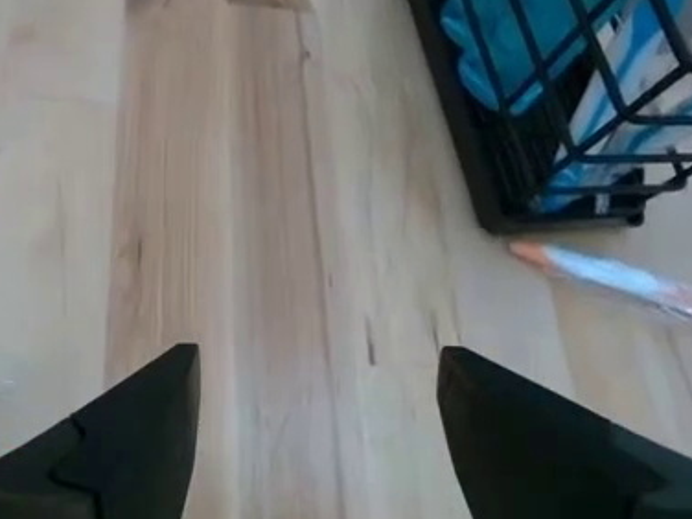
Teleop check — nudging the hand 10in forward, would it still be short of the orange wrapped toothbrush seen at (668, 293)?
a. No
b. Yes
a
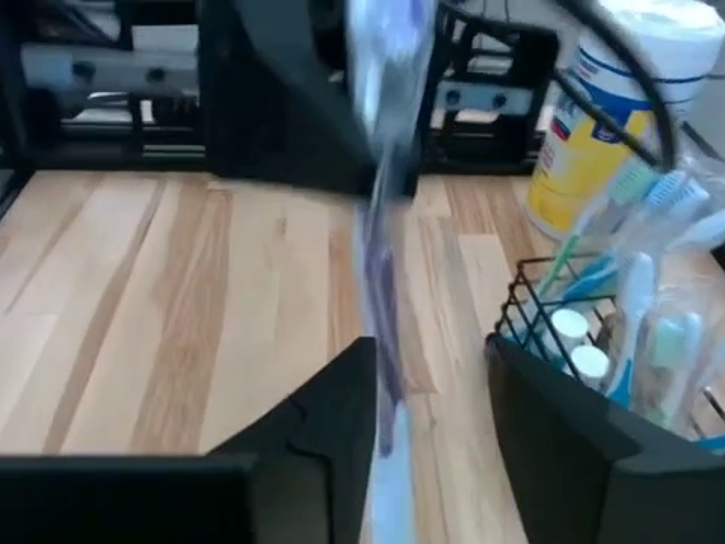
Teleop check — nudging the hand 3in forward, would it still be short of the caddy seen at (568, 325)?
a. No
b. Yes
b
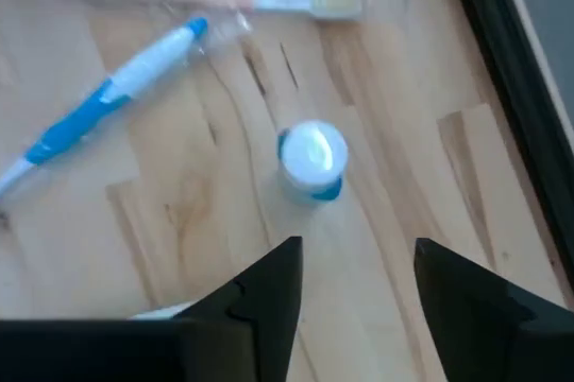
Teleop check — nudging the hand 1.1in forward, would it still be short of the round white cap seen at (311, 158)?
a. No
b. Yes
a
